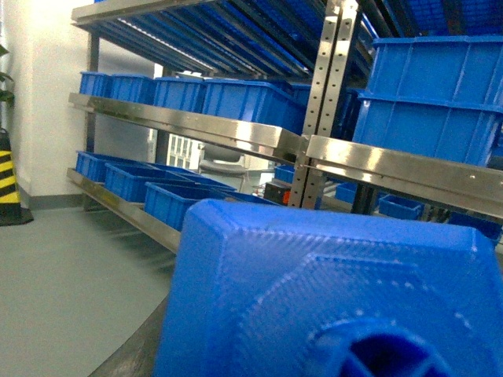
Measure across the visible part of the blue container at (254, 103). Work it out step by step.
Real size ≈ 14.2 cm
Edge pixels: (251, 121), (259, 83)
Apparent size = √((259 - 251)² + (121 - 83)²) = 39 px
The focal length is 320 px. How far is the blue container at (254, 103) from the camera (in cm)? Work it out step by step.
Depth = focal length · real size / apparent size = 320 · 14.2 / 39 = 116.5 cm
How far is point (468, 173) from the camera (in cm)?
76.2
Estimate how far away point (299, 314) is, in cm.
6.0
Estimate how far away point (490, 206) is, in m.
0.744
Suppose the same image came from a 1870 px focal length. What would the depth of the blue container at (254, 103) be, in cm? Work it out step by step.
Depth = focal length · real size / apparent size = 1870 · 14.2 / 39 = 680.9 cm
